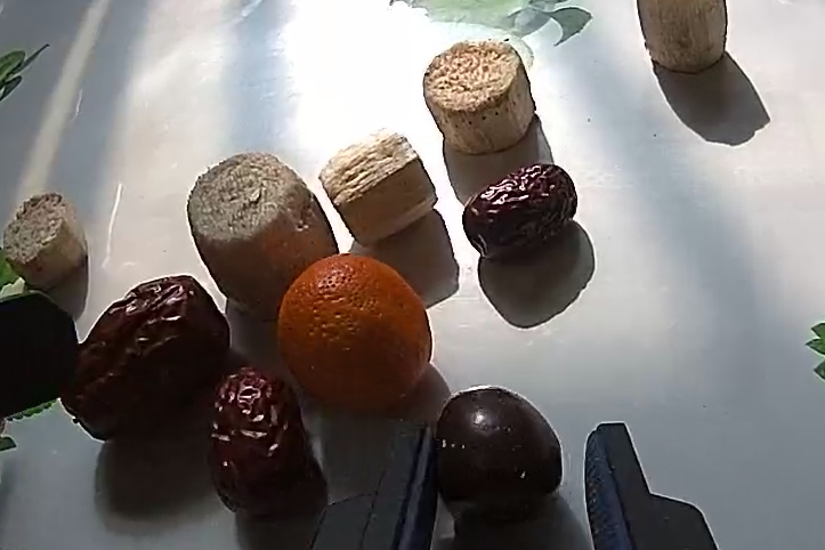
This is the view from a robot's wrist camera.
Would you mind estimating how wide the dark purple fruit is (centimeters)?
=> 2.1 centimeters
